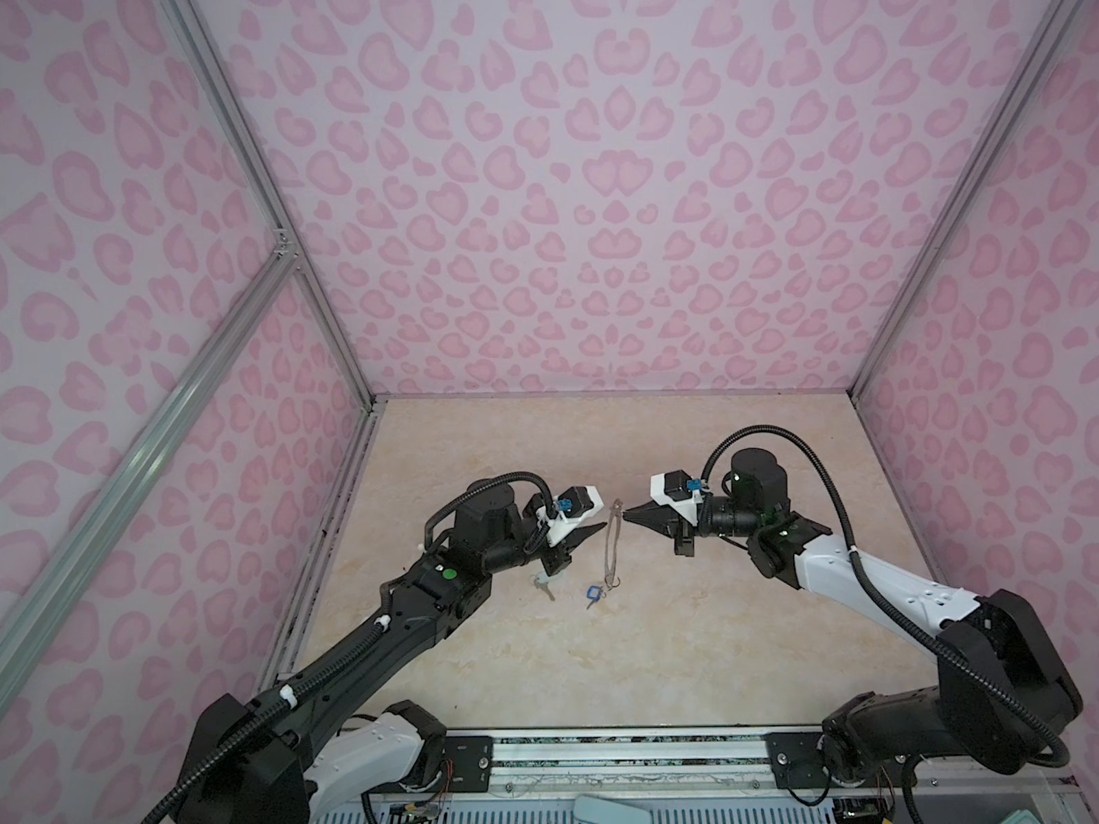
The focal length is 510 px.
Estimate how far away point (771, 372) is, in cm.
123.0
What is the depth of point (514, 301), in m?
1.08
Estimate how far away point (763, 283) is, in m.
1.05
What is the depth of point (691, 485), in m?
0.65
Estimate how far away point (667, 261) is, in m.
1.01
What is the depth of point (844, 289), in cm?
106.2
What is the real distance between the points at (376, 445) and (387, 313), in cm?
29.1
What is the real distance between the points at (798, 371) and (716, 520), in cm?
68.3
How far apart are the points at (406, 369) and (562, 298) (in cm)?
42.0
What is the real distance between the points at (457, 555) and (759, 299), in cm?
82.0
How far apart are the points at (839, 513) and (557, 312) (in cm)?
70.6
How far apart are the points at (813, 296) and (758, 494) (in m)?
0.62
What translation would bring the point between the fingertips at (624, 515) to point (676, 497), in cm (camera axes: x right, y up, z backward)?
5.9, 3.8, 10.3
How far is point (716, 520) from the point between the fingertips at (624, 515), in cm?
13.4
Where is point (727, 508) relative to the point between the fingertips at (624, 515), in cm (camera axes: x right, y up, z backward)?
13.8, 1.7, 4.7
